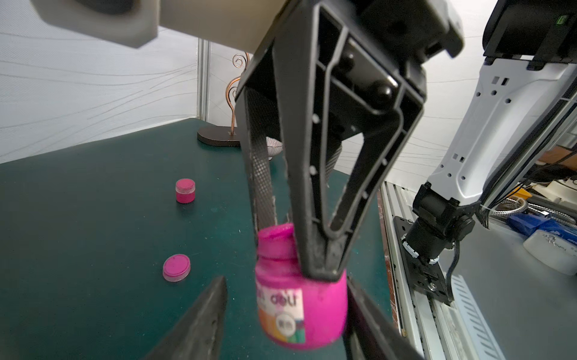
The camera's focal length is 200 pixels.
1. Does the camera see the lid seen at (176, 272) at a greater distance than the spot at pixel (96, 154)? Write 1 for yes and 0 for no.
0
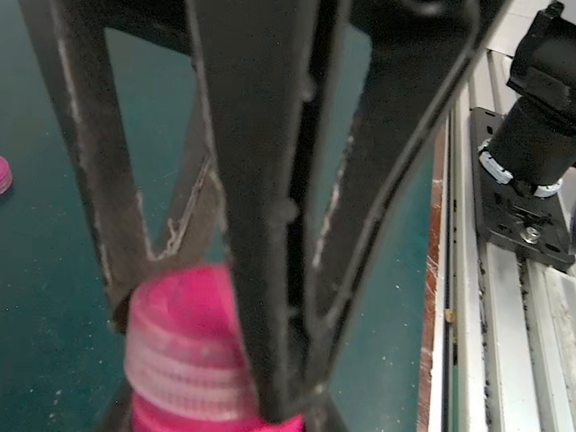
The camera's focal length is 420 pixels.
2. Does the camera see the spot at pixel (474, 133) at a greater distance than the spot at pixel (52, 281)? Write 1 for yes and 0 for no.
1
